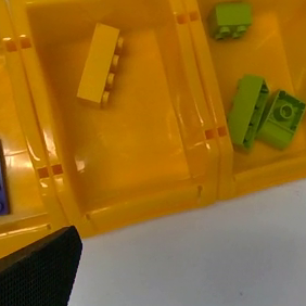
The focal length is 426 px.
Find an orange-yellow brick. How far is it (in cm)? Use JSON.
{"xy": [101, 63], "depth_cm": 34.1}
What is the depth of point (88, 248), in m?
0.372
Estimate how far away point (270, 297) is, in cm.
41.2
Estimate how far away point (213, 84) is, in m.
0.317
